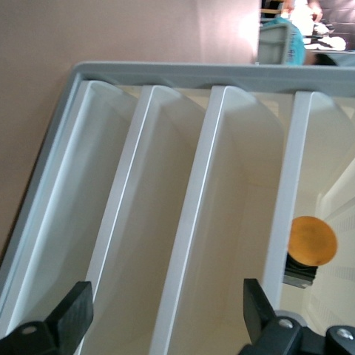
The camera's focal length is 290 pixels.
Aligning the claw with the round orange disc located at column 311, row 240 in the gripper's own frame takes 10cm right and 1cm up.
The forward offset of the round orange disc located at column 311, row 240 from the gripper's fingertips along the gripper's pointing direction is 5cm.
